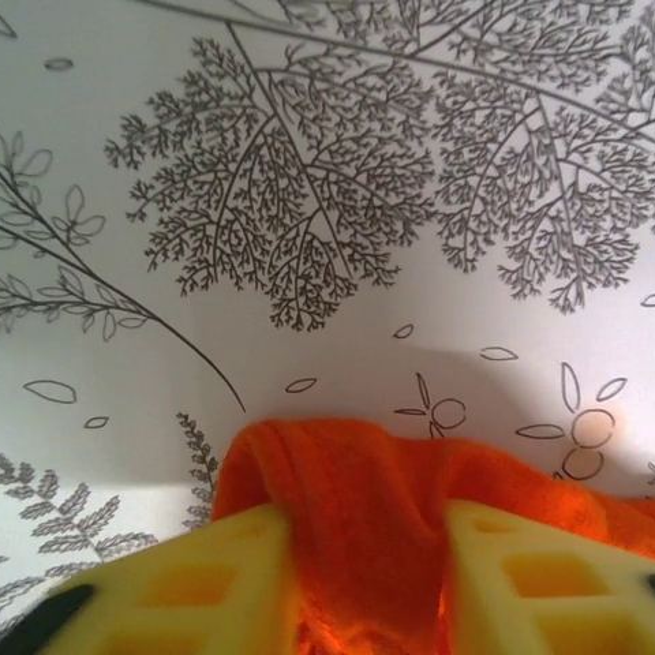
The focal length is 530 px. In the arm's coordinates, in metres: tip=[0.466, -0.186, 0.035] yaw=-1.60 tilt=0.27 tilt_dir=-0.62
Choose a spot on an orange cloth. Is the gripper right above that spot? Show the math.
Orange cloth: at (362, 491)
Where the gripper would land: (369, 522)
Error right in the image ~ -0.001 m
Error up in the image ~ 0.007 m
Image right, in the arm's axes = (cos(yaw), sin(yaw)) = (cos(-1.60), sin(-1.60)) = (-0.029, -1.000)
Image up, in the arm's axes = (-sin(yaw), cos(yaw)) = (1.000, -0.029)
Move = error right * image right + error up * image up = -0.001 * (-0.029, -1.000) + 0.007 * (1.000, -0.029) = (0.007, 0.001) m
New position = tip + move = (0.466, -0.186) + (0.007, 0.001) = (0.473, -0.185) m
Distance to move = sqrt(0.007**2 + 0.001**2) = 0.007 m
Lined up (within 0.02 m)? 0.007 < 0.02, so yes
